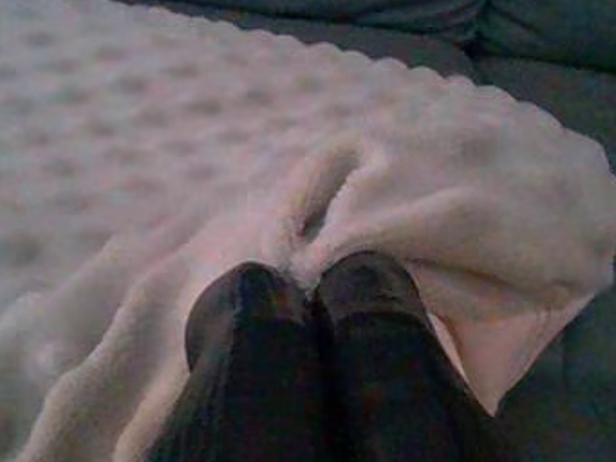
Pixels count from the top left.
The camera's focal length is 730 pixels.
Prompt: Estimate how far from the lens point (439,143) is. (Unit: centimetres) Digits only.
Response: 12.5

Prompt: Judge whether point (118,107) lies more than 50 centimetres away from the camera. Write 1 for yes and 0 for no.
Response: 0

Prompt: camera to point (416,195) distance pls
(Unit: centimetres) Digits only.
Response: 11.1

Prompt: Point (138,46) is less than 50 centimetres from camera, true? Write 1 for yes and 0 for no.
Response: 1

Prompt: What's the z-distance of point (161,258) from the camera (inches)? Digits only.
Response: 5.0

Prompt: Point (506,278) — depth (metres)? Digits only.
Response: 0.127

